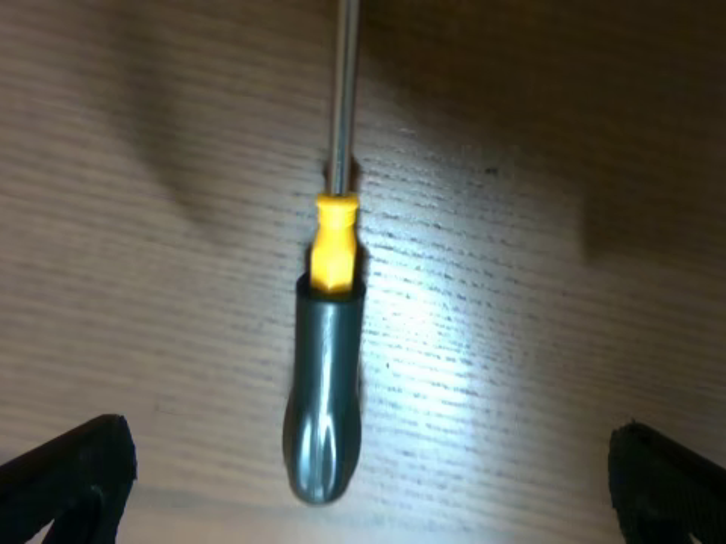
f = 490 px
Next: the spot at (x=93, y=228) or the spot at (x=23, y=425), which is closer to the camera? Format: JSON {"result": "spot at (x=93, y=228)"}
From the camera, how far is the spot at (x=322, y=417) in metres? Format: JSON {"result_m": 0.135}
Which one is less deep in the scene, the spot at (x=527, y=352) or the spot at (x=666, y=212)? Format: JSON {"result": "spot at (x=666, y=212)"}
